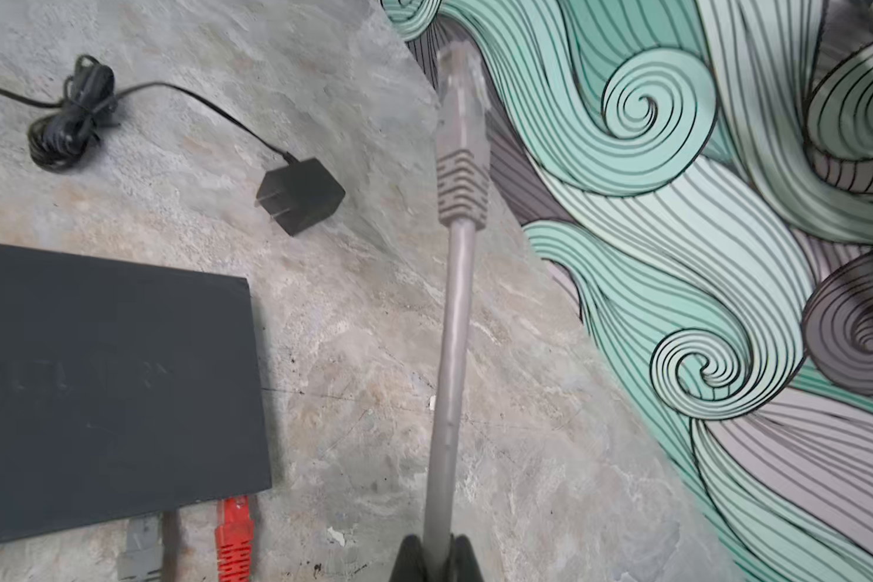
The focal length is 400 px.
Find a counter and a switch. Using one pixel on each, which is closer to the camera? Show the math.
Counter: at (373, 350), depth ≈ 27.7 cm
Switch: at (37, 375), depth ≈ 14.0 cm
Compare the depths: 14.0 < 27.7
Closer: switch
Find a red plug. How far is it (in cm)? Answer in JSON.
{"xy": [234, 533], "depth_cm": 16.2}
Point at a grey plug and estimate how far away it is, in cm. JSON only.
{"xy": [141, 548], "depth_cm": 14.3}
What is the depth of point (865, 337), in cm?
39.7
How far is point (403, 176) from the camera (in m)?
0.41
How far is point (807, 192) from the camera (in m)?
0.40
